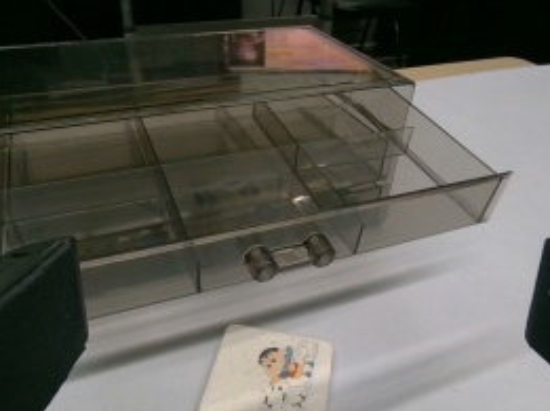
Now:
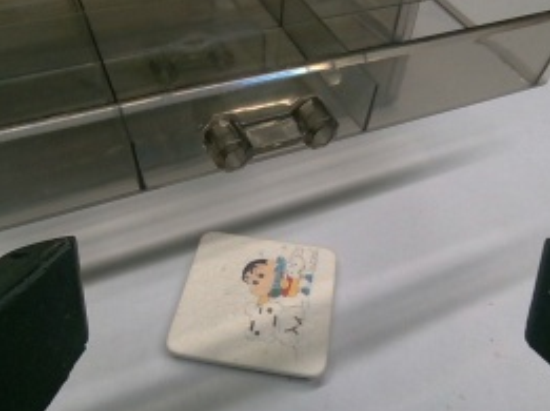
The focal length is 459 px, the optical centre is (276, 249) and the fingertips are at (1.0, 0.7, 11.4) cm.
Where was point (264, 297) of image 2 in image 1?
[276, 378]
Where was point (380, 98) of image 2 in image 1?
[366, 230]
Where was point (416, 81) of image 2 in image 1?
[393, 217]
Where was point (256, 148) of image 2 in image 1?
[280, 267]
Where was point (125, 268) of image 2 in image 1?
[165, 350]
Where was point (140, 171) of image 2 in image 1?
[199, 280]
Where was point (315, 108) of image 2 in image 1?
[320, 240]
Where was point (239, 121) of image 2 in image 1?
[268, 249]
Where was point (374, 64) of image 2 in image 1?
[362, 211]
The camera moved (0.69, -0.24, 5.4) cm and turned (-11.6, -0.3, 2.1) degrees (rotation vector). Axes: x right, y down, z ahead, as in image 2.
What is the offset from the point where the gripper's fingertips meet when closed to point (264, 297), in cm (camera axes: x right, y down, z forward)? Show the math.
Match in image 1: (276, 378)
Lens distortion: small
With the camera's turn undone = (276, 378) rotated by (11.6, 0.3, -2.1) degrees = (281, 282)
Disparity in x = 281 - 264 = 17 px
Pixels from centre = 281 - 276 = 5 px
Depth = (focal length × move right - pixels from centre × move ahead) / disparity = (459 × 0.69 - 5 × 5.4) / 17 = (316.71 - 27) / 17 = 289.71 / 17 = 17.0 cm
Right of the camera = (x - centre x) × depth / focal length = (264 - 276) × 17.0 / 459 = -0.4 cm
Down from the camera = (y - centre y) × depth / focal length = (297 - 249) × 17.0 / 459 = 1.8 cm
From the fingertips = (right, down, depth) - fingertips = (-0.4, 1.8, 17.0) - (1.0, 0.7, 11.4) = (-1.4, 1.1, 5.6) cm
Between the fingers? no
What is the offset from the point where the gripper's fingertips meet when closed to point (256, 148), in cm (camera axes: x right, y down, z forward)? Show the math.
Match in image 1: (280, 267)
Lens distortion: small
With the camera's turn undone = (280, 267) rotated by (11.6, 0.3, -2.1) degrees = (281, 173)
Disparity in x = 281 - 256 = 25 px
Pixels from centre = 281 - 276 = 5 px
Depth = (focal length × move right - pixels from centre × move ahead) / disparity = (459 × 0.69 - 5 × 5.4) / 25 = (316.71 - 27) / 25 = 289.71 / 25 = 11.6 cm
Right of the camera = (x - centre x) × depth / focal length = (256 - 276) × 11.6 / 459 = -0.5 cm
Down from the camera = (y - centre y) × depth / focal length = (148 - 249) × 11.6 / 459 = -2.6 cm
From the fingertips = (right, down, depth) - fingertips = (-0.5, -2.6, 11.6) - (1.0, 0.7, 11.4) = (-1.5, -3.3, 0.2) cm
Between the fingers? no
